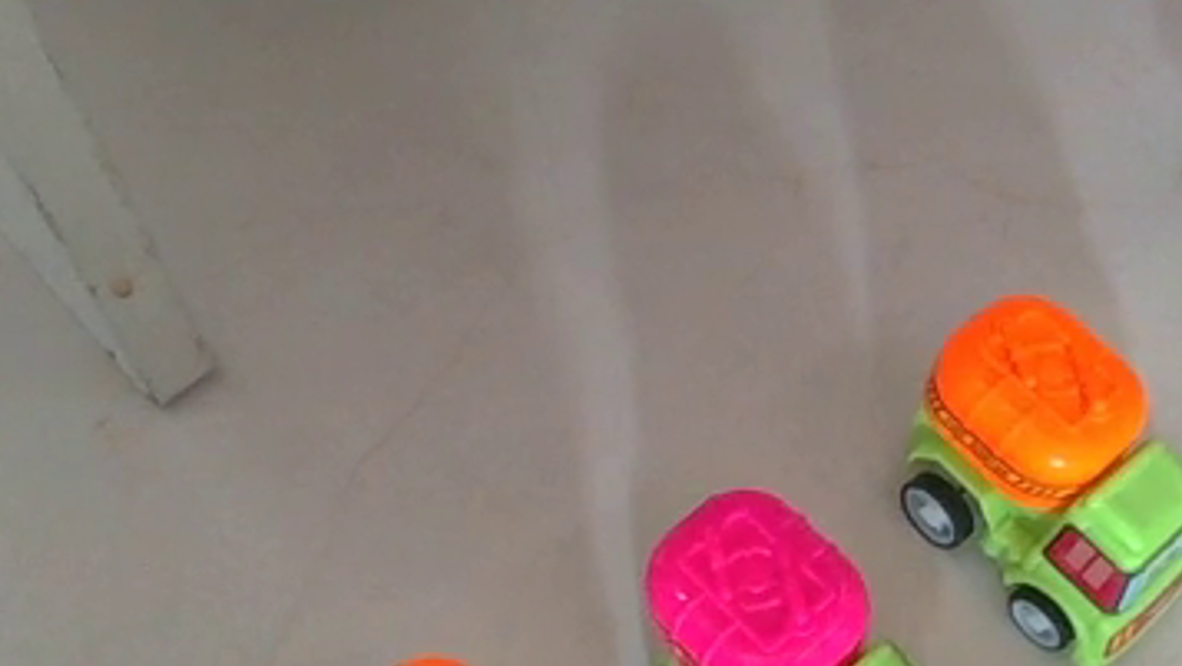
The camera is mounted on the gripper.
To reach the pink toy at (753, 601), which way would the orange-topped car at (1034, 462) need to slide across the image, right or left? left
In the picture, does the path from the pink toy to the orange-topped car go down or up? up
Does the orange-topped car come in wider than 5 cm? No
